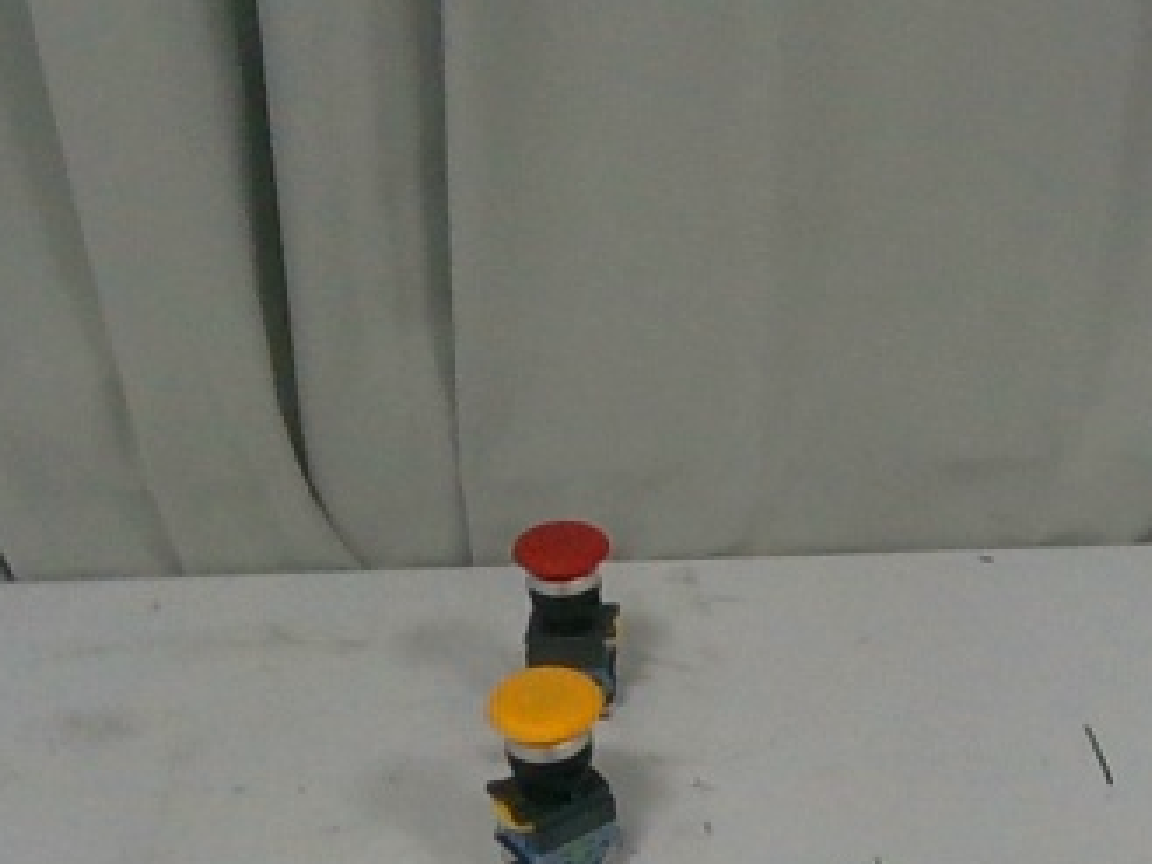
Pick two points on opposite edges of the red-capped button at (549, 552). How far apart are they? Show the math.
Actual size ≈ 3.7 cm
Endpoints: (512, 552), (607, 552)
Size in the image = 607 − 512 = 95 px
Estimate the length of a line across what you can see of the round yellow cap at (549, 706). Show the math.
Actual size ≈ 3.7 cm
Endpoints: (488, 706), (600, 706)
Size in the image = 600 − 488 = 112 px
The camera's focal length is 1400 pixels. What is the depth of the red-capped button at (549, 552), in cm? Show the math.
Distance = focal length × actual size ÷ size in the image = 1400 × 3.7 ÷ 95 = 54.5 cm
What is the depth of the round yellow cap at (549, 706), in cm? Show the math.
Distance = focal length × actual size ÷ size in the image = 1400 × 3.7 ÷ 112 = 46.2 cm
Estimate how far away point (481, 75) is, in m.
0.530
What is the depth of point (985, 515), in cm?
67.2
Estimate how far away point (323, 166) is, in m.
0.549
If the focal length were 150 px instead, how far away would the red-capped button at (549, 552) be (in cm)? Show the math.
Distance = focal length × actual size ÷ size in the image = 150 × 3.7 ÷ 95 = 5.8 cm
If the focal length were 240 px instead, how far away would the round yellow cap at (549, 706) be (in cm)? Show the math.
Distance = focal length × actual size ÷ size in the image = 240 × 3.7 ÷ 112 = 7.9 cm
